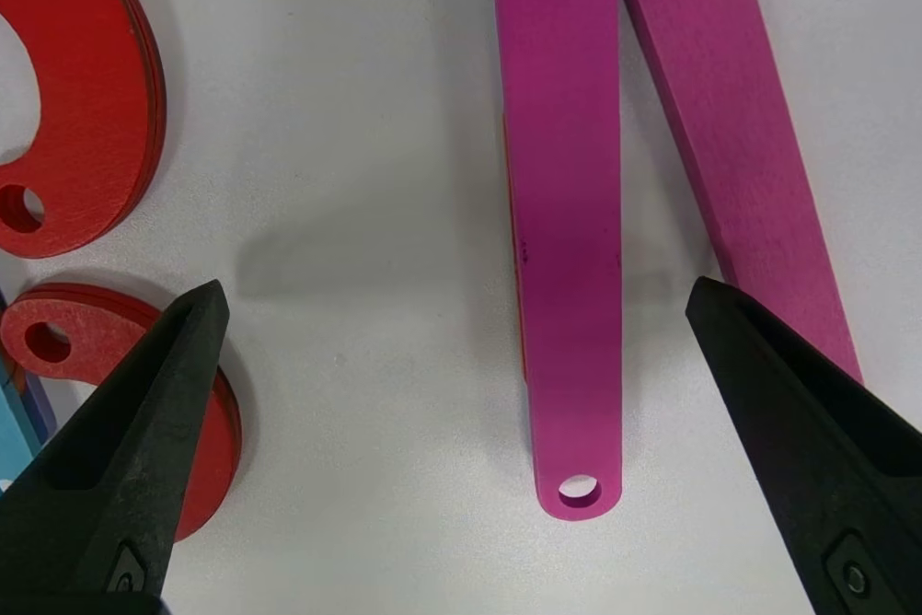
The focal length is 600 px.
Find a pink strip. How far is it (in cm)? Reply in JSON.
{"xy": [556, 29], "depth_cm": 10.1}
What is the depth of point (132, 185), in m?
0.12
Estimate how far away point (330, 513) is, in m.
0.16
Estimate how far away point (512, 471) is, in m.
0.15
